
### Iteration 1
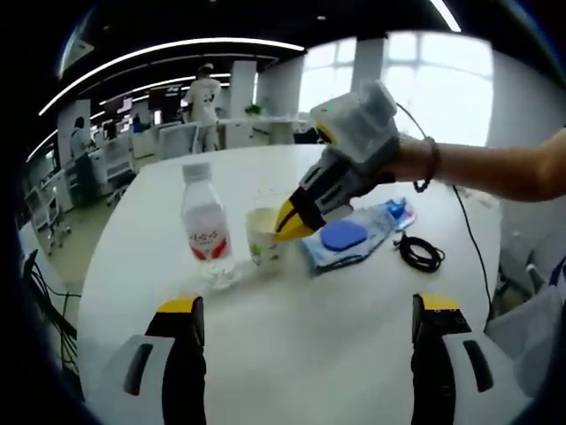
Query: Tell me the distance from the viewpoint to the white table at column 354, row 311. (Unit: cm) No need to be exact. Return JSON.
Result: {"estimate_cm": 23}

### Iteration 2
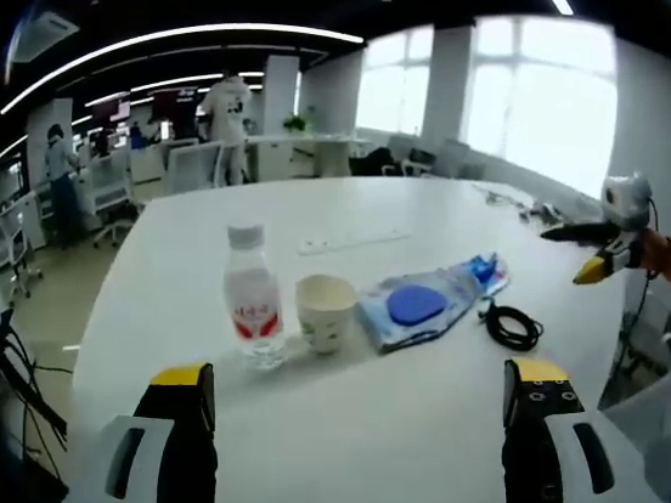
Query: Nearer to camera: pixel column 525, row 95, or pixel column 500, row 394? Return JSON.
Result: {"estimate": "pixel column 500, row 394"}
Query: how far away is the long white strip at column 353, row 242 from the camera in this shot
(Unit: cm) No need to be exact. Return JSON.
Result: {"estimate_cm": 59}
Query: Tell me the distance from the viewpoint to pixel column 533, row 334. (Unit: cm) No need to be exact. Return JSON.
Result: {"estimate_cm": 32}
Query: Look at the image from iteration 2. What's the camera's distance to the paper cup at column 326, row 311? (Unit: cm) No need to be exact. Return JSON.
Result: {"estimate_cm": 27}
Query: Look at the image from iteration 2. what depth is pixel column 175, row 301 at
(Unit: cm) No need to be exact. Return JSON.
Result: {"estimate_cm": 36}
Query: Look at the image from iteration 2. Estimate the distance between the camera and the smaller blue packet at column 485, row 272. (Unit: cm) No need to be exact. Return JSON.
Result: {"estimate_cm": 46}
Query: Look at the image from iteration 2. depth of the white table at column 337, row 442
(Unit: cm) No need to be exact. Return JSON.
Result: {"estimate_cm": 20}
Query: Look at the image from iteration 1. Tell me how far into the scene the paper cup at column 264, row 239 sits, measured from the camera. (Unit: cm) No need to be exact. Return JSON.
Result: {"estimate_cm": 24}
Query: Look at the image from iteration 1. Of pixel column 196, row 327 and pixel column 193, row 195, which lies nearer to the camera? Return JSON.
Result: {"estimate": "pixel column 196, row 327"}
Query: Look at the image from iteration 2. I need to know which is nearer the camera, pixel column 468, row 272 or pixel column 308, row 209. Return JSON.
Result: {"estimate": "pixel column 468, row 272"}
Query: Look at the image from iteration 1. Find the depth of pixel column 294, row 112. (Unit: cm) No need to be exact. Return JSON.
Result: {"estimate_cm": 432}
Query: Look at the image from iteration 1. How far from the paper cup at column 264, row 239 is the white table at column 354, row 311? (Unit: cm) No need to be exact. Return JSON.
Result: {"estimate_cm": 16}
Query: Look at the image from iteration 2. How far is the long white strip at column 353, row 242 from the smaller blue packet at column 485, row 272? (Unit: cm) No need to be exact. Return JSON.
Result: {"estimate_cm": 30}
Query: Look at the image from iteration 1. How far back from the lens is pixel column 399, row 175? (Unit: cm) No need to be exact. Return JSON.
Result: {"estimate_cm": 19}
